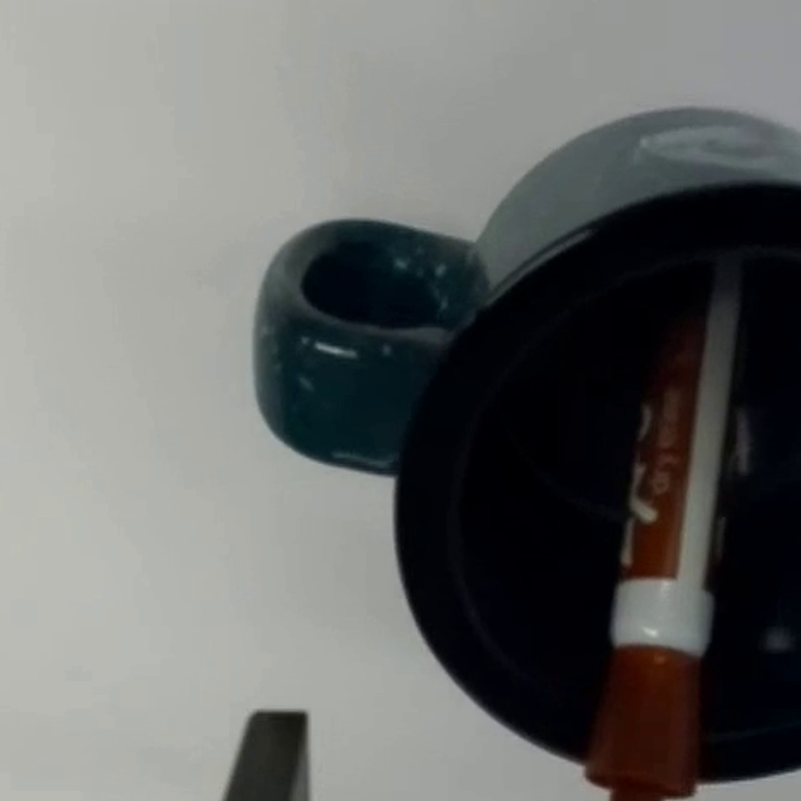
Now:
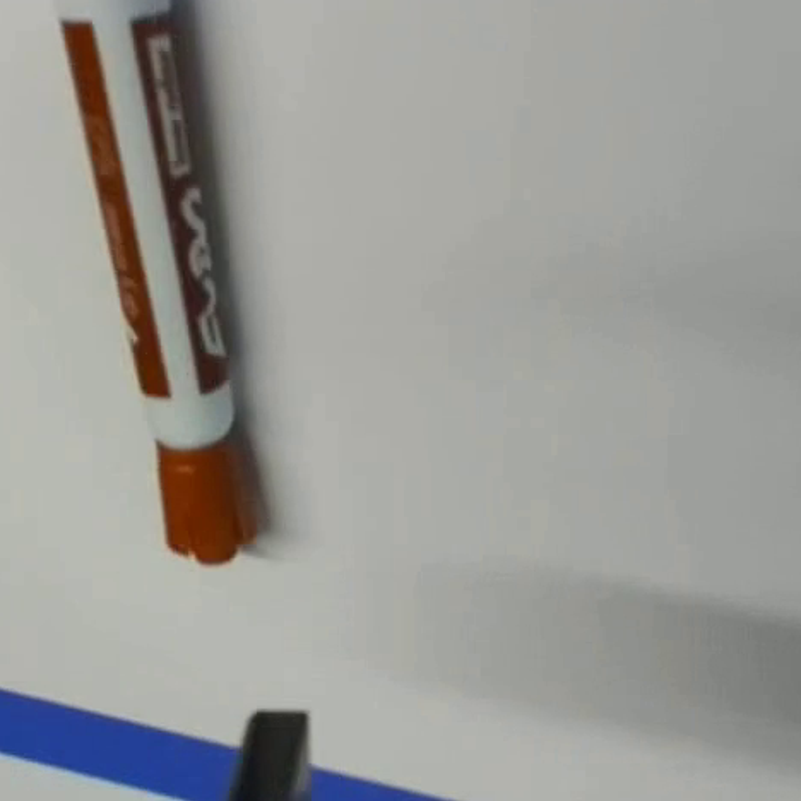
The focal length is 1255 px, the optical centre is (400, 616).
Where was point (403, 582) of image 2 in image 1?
out of view
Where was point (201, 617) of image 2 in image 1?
out of view
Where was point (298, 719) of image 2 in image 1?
on the gripper
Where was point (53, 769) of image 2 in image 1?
out of view
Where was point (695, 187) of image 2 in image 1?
[338, 786]
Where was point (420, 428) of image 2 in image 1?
out of view
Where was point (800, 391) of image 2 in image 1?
out of view
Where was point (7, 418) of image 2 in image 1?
out of view
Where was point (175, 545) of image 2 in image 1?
out of view
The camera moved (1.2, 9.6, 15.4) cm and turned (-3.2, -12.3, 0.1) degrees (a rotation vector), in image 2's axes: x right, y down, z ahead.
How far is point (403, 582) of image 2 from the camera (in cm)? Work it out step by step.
Match in image 1: out of view, so can't triangulate
Estimated depth ≈ 25.9 cm
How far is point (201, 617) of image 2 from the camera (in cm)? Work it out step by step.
Match in image 1: out of view, so can't triangulate
Estimated depth ≈ 28.2 cm
